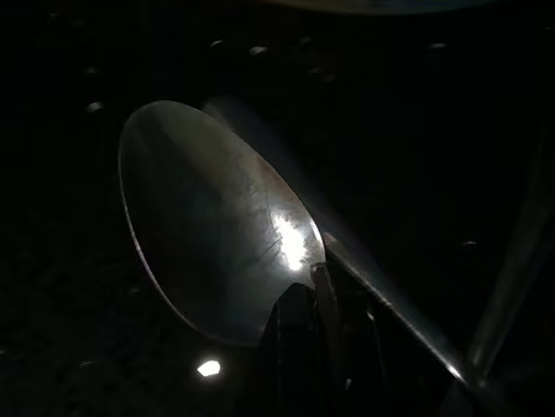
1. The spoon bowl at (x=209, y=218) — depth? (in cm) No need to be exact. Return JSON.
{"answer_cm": 12}
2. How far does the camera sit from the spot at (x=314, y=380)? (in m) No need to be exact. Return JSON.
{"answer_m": 0.07}
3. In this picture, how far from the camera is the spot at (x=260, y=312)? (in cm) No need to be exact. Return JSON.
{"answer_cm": 11}
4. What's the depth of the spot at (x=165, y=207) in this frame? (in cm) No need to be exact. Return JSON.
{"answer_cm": 12}
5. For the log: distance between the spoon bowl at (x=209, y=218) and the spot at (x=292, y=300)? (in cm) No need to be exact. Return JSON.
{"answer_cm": 3}
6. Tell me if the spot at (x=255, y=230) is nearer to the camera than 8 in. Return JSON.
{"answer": true}
